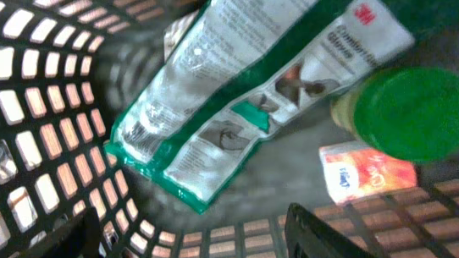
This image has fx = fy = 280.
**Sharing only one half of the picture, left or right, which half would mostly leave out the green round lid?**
left

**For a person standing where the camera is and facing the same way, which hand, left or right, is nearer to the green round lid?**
right

